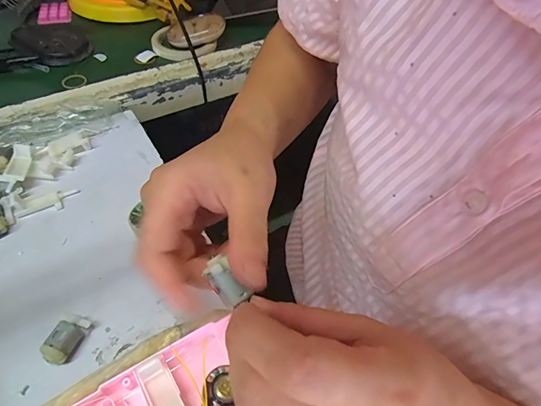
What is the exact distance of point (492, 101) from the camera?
0.599ft

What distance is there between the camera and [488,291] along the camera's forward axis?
18.9 centimetres

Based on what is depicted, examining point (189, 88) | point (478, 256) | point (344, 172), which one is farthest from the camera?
point (189, 88)

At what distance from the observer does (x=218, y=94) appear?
0.522 metres

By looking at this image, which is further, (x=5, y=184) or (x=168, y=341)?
(x=5, y=184)

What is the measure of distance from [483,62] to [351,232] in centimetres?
12.7

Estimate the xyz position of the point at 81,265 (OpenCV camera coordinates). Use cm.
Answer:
(-16.6, 5.5, 31.3)

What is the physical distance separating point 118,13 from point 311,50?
1.407ft

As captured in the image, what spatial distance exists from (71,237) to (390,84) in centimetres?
29.2

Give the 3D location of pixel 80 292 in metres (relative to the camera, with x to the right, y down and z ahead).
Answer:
(-0.158, 0.075, 0.295)

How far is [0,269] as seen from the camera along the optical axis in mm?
300

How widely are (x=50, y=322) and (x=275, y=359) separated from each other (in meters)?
0.231

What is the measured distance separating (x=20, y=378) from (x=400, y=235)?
0.910 feet

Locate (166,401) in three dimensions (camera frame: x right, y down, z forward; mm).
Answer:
(-63, 119, 218)

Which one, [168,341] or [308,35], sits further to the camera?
[308,35]

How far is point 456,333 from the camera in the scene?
220 mm

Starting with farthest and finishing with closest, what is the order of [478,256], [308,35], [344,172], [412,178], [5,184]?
[5,184] → [308,35] → [344,172] → [412,178] → [478,256]

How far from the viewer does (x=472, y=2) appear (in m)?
0.173

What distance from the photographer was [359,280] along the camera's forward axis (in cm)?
28.4

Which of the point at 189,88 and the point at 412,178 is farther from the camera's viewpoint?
the point at 189,88

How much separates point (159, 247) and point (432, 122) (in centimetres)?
15.7

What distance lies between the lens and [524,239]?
0.604 feet

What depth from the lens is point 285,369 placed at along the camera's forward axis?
0.407 feet
